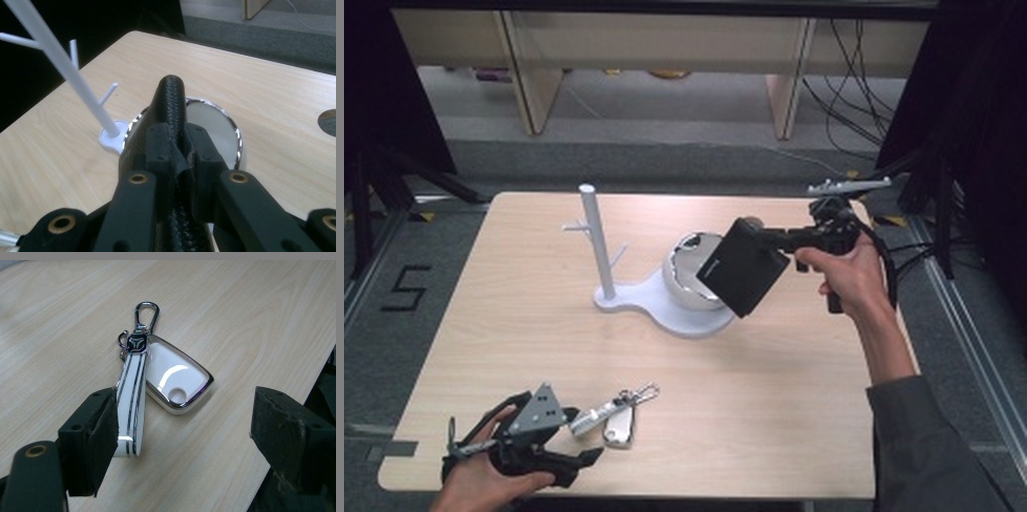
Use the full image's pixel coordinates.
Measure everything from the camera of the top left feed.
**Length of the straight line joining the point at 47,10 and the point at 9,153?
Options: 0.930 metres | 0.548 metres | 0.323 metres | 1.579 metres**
0.548 metres

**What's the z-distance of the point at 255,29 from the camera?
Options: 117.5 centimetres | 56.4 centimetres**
117.5 centimetres

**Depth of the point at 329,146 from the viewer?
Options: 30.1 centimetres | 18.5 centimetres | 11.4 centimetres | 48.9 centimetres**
30.1 centimetres

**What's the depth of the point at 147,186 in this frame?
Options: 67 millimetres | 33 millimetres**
67 millimetres

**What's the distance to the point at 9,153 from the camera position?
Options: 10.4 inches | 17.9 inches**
17.9 inches

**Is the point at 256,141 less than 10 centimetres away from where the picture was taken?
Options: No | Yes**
No

